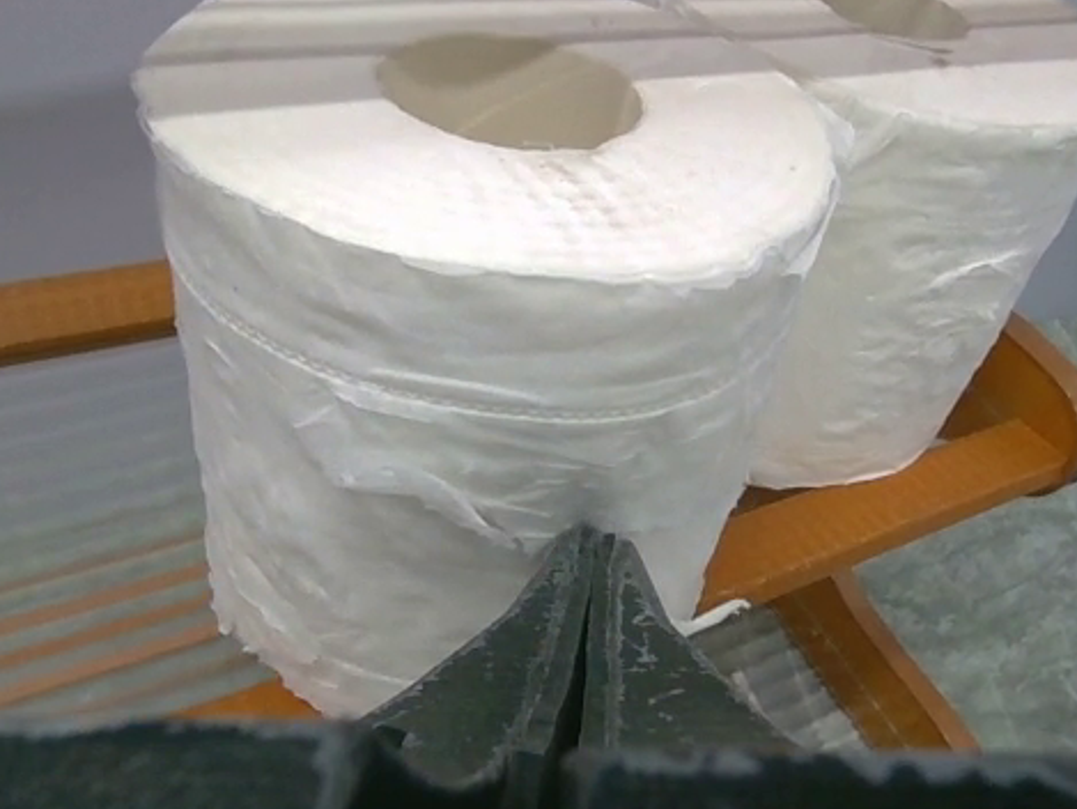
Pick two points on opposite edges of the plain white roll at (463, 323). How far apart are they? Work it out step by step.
True size ≈ 8.4 cm
Edges: (190, 365), (803, 272)
Size in pixels = √((803 − 190)² + (365 − 272)²) = 620 px
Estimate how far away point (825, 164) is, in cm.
14.3
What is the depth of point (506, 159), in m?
0.127
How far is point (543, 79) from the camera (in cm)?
15.6
